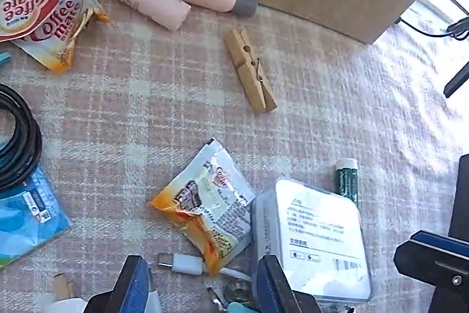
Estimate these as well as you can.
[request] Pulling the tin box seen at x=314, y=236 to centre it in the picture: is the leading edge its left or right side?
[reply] Left.
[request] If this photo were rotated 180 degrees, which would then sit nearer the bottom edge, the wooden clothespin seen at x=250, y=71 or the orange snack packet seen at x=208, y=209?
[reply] The wooden clothespin.
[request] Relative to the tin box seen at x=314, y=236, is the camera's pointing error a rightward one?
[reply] No.
